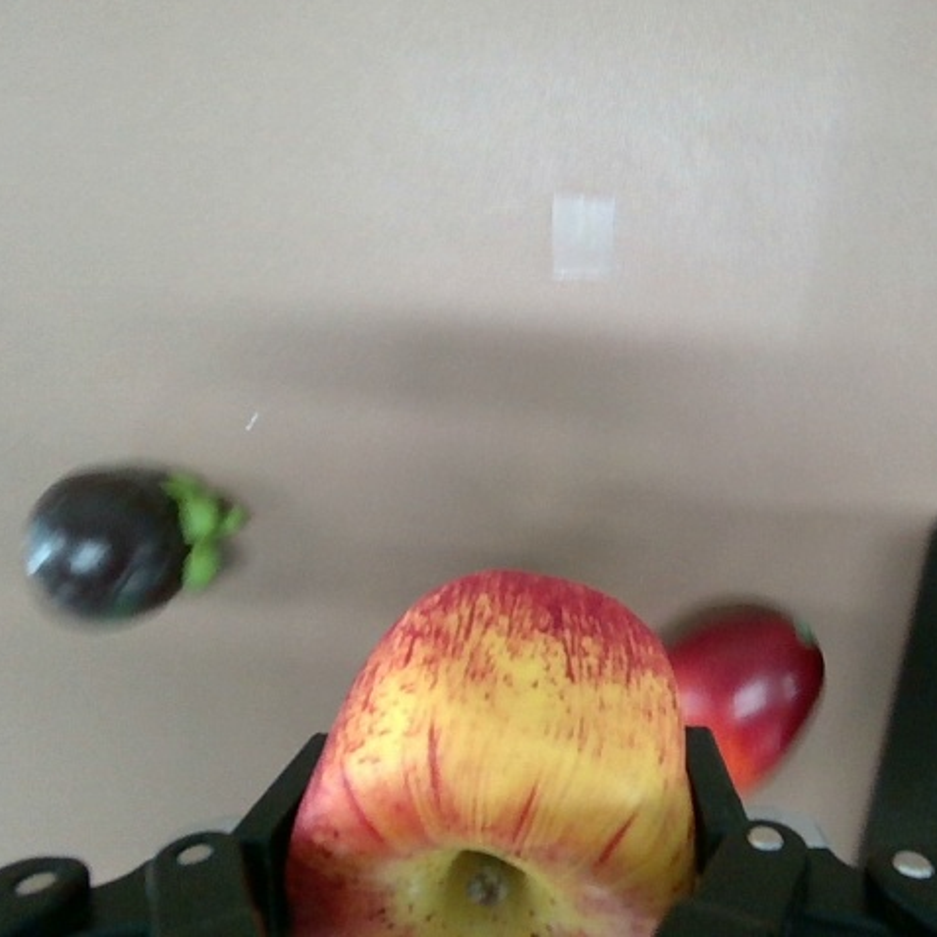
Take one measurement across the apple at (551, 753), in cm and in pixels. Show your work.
True size: about 5.7 cm
Edge pixels: (323, 753), (684, 753)
Size in pixels = 684 - 323 = 361 px
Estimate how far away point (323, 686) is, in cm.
35.2
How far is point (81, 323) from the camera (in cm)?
30.5
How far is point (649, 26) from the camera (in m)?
0.276
